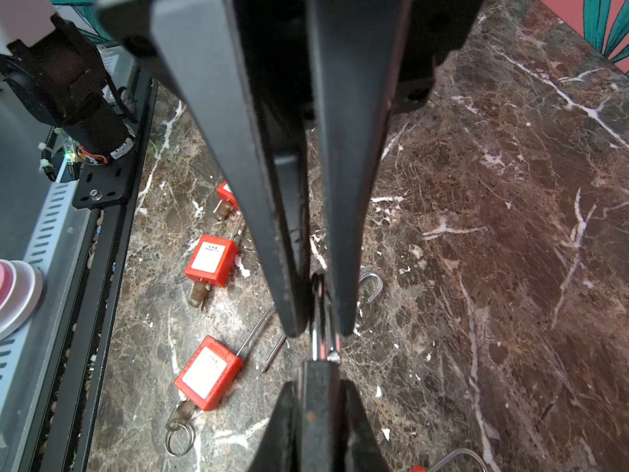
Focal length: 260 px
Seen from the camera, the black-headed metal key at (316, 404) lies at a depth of 3 inches.
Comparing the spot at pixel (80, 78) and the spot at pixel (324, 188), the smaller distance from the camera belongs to the spot at pixel (324, 188).
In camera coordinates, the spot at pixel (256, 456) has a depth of 2 inches.
